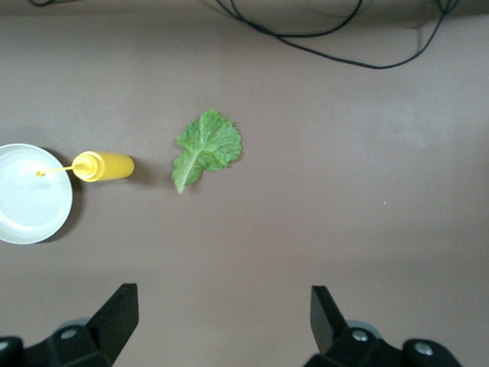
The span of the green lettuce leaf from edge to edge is 0.140m.
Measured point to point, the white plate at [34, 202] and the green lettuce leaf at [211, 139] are 0.383m apart.
